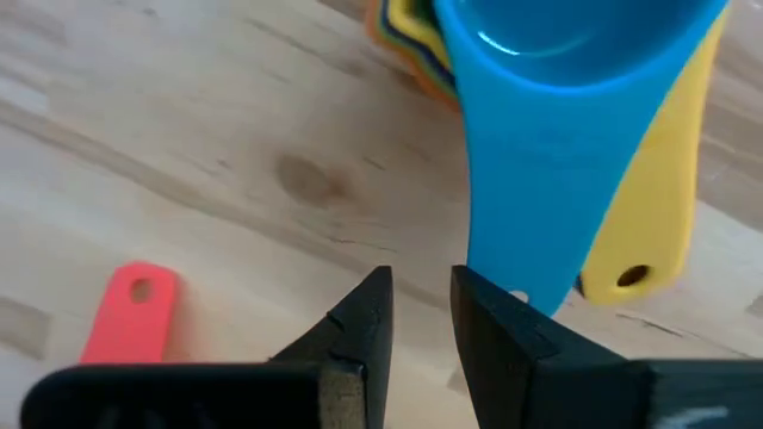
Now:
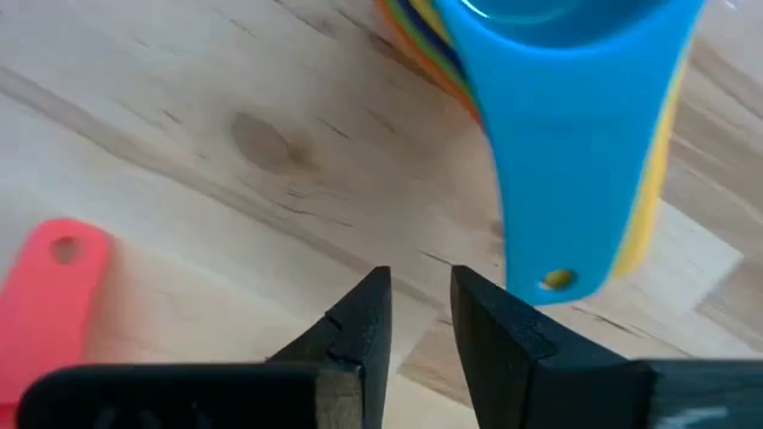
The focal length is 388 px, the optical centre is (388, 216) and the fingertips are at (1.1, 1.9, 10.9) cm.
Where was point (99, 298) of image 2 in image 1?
[172, 332]
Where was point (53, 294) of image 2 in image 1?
[133, 331]
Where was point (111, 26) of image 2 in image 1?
[168, 89]
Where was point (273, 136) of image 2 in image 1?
[314, 173]
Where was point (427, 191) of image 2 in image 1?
[462, 213]
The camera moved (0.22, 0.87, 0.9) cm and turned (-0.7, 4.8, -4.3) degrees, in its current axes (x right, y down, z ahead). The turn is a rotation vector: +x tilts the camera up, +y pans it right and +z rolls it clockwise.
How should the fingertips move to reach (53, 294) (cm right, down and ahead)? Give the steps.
Match in image 1: (133, 331)
Lens distortion: small
With the camera's turn undone = (133, 331) rotated by (0.7, -4.8, 4.3) degrees = (76, 311)
Shift in x = 76 − 53 = 23 px
Pixels from centre = 76 − 388 = -312 px
Depth = (focal length × move right − pixels from centre × move ahead) ÷ shift = (388 × 0.22 − (-312) × 0.9) ÷ 23 = (85.36 − (-280.8)) ÷ 23 = 366.16 ÷ 23 = 15.9 cm
Right of the camera ≈ -13.9 cm
Down from the camera ≈ 3.3 cm
Offset = (right, down, depth) − fingertips = (-13.9, 3.3, 15.9) − (1.1, 1.9, 10.9) = (-15.0, 1.4, 5.0) cm
Between the fingers? no
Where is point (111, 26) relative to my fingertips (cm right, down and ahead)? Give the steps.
Match in image 1: (168, 89)
Lens distortion: small
With the camera's turn undone = (168, 89) rotated by (0.7, -4.8, 4.3) degrees = (133, 59)
Shift in y = 59 − 26 = 33 px
Pixels from centre = 59 − 216 = -157 px
Depth = (focal length × move down − pixels from centre × move ahead) ÷ shift = (388 × 0.87 − (-157) × 0.9) ÷ 33 = (337.56 − (-141.3)) ÷ 33 = 478.86 ÷ 33 = 14.5 cm
Right of the camera ≈ -10.5 cm
Down from the camera ≈ -7.2 cm
Offset = (right, down, depth) − fingertips = (-10.5, -7.2, 14.5) − (1.1, 1.9, 10.9) = (-11.6, -9.1, 3.6) cm
Between the fingers? no
